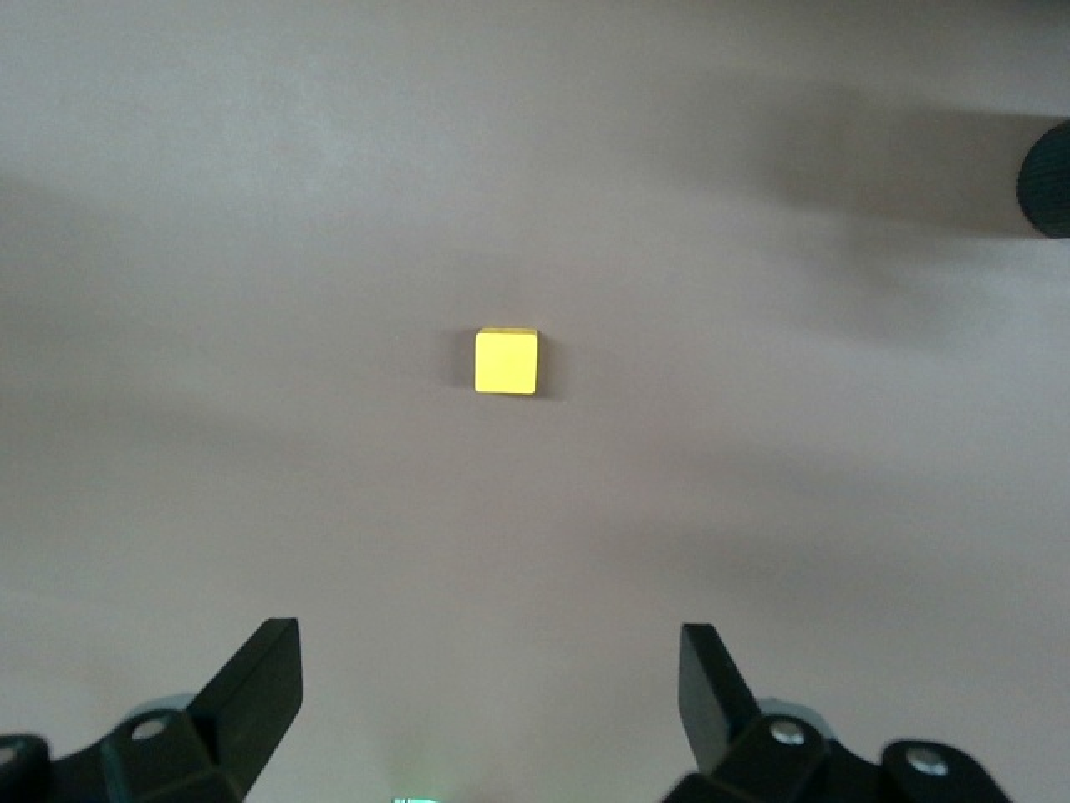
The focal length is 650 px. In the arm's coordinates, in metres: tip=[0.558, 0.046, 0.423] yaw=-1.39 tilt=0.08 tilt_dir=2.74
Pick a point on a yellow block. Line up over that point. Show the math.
Yellow block: at (507, 352)
Spot straight below the gripper: (542, 385)
Error right in the image ~ -0.026 m
Error up in the image ~ 0.035 m
Image right, in the arm's axes = (cos(yaw), sin(yaw)) = (cos(-1.39), sin(-1.39)) = (0.180, -0.984)
Image up, in the arm's axes = (-sin(yaw), cos(yaw)) = (0.984, 0.180)
Move = error right * image right + error up * image up = -0.026 * (0.180, -0.984) + 0.035 * (0.984, 0.180) = (0.030, 0.032) m
Target = tip + move = (0.558, 0.046) + (0.030, 0.032) = (0.588, 0.078) m
Distance to move = sqrt(0.030**2 + 0.032**2) = 0.044 m
Lined up already (within 0.02 m)? 0.044 >= 0.02, so no
